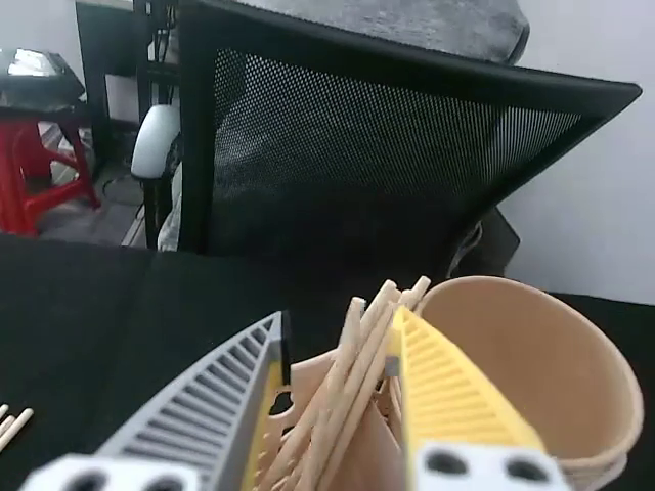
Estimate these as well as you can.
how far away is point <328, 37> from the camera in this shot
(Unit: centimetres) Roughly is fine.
38 centimetres or so.

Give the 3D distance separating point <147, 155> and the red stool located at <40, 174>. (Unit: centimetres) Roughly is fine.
Straight line: 101 centimetres.

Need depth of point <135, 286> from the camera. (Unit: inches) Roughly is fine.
The camera is 16 inches from point <135, 286>.

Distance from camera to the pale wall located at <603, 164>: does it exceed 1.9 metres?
No.

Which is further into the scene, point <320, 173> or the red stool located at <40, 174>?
My answer is the red stool located at <40, 174>.

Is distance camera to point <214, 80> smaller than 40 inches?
Yes.

